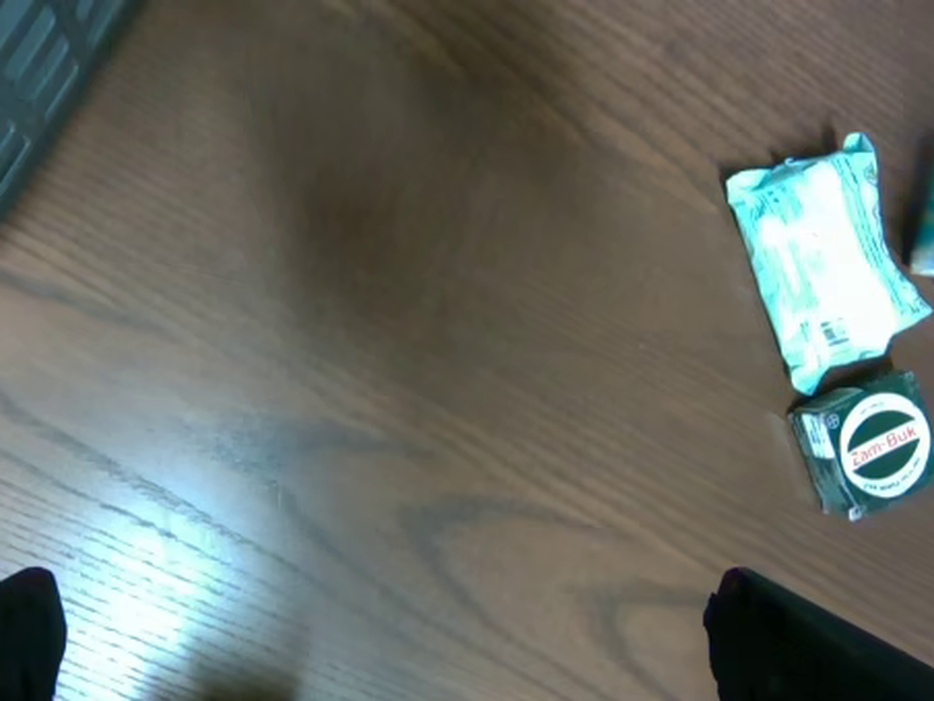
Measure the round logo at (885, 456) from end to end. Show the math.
Actual size ~ 5.6 cm
Endpoints: (885, 394), (885, 497)
Size in pixels = 497 - 394 = 103 px
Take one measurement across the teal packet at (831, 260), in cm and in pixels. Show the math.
Actual size ~ 11.1 cm
Endpoints: (796, 159), (866, 358)
Size in pixels = sqrt((866 - 796)**2 + (358 - 159)**2) = 211 px
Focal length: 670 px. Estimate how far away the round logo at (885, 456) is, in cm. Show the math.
Depth = focal length * actual size / size in pixels = 670 * 5.6 / 103 = 36.4 cm
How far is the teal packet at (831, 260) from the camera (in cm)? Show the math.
Depth = focal length * actual size / size in pixels = 670 * 11.1 / 211 = 35.2 cm
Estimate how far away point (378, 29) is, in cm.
33.5
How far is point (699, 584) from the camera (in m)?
0.367
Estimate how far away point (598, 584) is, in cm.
35.8
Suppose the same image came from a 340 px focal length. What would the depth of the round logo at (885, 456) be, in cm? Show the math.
Depth = focal length * actual size / size in pixels = 340 * 5.6 / 103 = 18.5 cm
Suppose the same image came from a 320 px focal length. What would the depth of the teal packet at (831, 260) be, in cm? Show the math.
Depth = focal length * actual size / size in pixels = 320 * 11.1 / 211 = 16.8 cm
